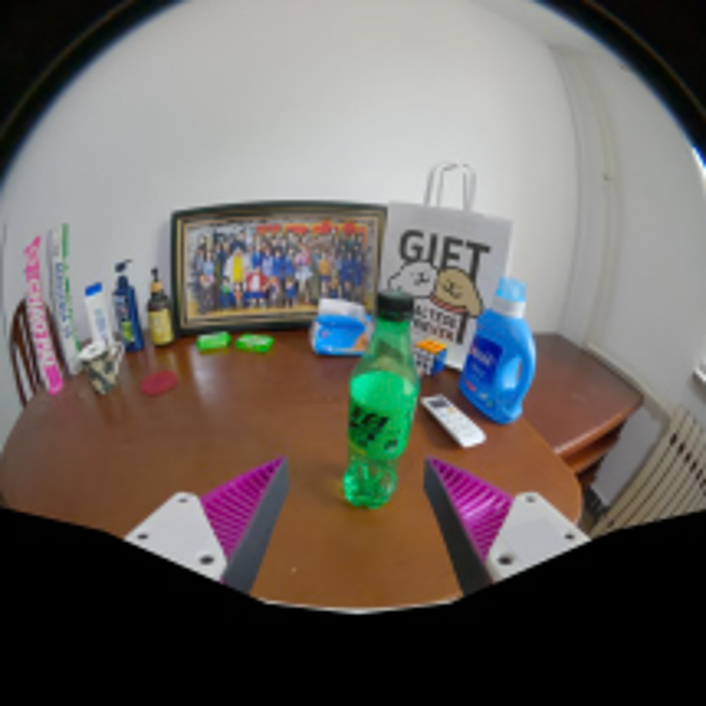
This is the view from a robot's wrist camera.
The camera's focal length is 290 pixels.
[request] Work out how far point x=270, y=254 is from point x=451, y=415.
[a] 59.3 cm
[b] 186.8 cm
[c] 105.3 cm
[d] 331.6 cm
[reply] a
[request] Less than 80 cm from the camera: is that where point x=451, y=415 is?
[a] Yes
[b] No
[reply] a
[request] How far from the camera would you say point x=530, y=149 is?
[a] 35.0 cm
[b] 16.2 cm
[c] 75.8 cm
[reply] c
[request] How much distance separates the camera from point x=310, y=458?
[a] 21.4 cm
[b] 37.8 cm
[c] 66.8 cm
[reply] b
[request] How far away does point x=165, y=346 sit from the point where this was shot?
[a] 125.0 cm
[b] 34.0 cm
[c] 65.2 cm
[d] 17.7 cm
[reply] c
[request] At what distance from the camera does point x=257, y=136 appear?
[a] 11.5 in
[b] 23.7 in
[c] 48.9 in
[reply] b
